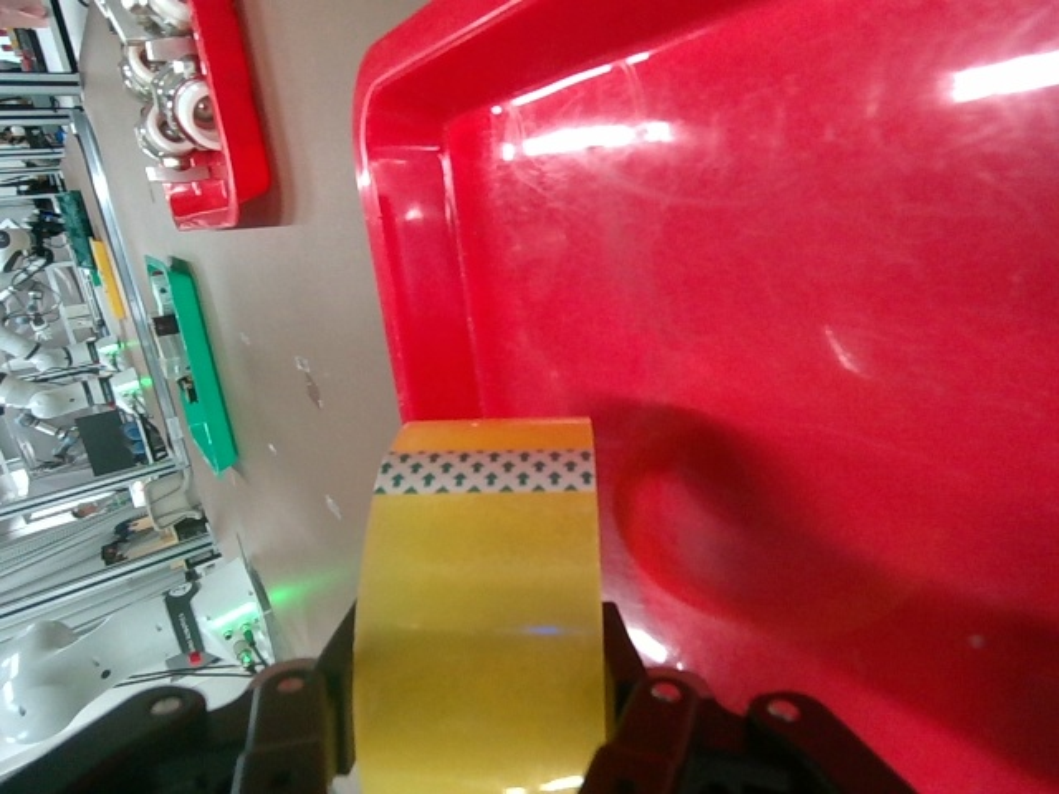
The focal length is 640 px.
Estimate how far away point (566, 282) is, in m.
0.214
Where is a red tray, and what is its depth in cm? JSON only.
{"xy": [748, 235], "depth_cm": 15.3}
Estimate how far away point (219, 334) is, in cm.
81.7
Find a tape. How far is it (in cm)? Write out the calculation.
Location: (480, 624)
Edges: (358, 609), (599, 606)
Apparent span = sqrt((599 - 358)^2 + (609 - 606)^2) = 241 px
True span ≈ 4.2 cm
Depth = focal length * true span / apparent span = 640 * 4.2 / 241 = 11.2 cm
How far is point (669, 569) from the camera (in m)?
0.210
